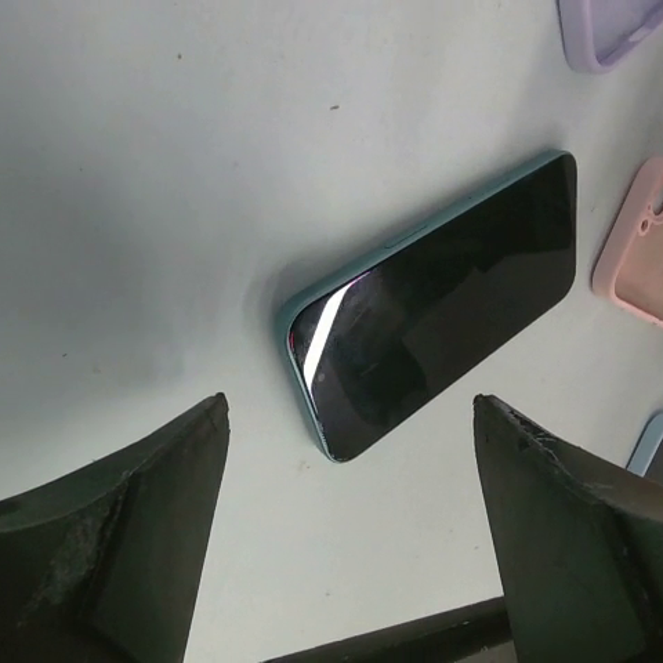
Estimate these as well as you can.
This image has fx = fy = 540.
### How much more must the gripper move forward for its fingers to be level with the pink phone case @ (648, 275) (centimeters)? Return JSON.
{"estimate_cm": 13.5}

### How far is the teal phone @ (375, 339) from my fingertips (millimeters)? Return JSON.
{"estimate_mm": 40}

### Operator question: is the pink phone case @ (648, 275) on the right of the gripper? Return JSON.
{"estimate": true}

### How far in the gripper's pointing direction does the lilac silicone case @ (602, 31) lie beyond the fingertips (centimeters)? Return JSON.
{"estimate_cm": 14.2}

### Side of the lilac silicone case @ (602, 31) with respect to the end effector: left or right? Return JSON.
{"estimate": "right"}

